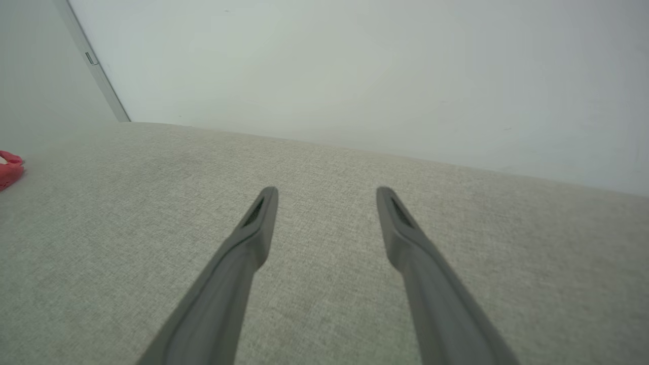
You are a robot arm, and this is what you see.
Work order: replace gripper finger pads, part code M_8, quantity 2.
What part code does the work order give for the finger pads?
M_8
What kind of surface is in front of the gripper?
It is a plain, greyish surface with a fine speckled texture, next to a pale wall.
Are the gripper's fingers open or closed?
The gripper's fingers are open, with a gap between them.
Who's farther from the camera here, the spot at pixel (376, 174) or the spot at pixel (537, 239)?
the spot at pixel (376, 174)
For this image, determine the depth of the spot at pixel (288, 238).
17.9 centimeters
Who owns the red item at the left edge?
Can't tell from the photo.
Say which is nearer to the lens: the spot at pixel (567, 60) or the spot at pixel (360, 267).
the spot at pixel (360, 267)
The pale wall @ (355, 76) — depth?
41.8 centimeters
